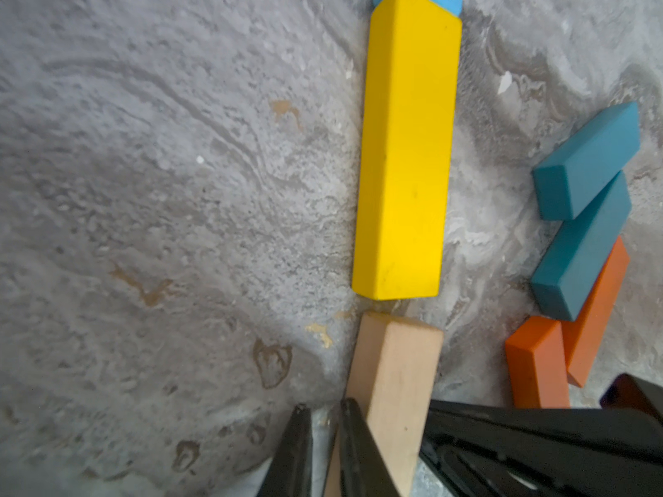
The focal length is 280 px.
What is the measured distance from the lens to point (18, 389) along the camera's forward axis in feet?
0.197

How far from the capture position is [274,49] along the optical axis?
82 millimetres

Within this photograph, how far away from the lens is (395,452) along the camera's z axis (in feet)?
0.304

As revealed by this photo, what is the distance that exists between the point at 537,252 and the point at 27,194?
0.207 m

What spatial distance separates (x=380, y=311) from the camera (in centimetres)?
10.7

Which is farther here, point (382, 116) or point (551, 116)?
point (551, 116)

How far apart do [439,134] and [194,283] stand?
0.288ft

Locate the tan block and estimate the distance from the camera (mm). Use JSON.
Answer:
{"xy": [391, 378], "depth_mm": 90}

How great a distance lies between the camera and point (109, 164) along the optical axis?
65mm

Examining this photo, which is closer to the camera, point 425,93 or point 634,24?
point 425,93

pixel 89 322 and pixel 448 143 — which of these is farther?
pixel 448 143

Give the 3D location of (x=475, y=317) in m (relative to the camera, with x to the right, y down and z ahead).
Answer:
(0.070, 0.032, 0.136)

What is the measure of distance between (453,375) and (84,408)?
0.448 feet

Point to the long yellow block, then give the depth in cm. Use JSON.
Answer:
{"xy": [405, 150], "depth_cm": 8.8}

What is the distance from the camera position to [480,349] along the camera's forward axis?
140 mm

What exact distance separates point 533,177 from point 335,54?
0.405ft

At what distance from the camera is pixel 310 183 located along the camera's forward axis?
9.0 cm

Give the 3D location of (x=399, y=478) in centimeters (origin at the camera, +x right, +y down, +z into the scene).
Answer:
(2.3, 7.5, 9.5)

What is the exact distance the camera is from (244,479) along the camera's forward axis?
86 millimetres
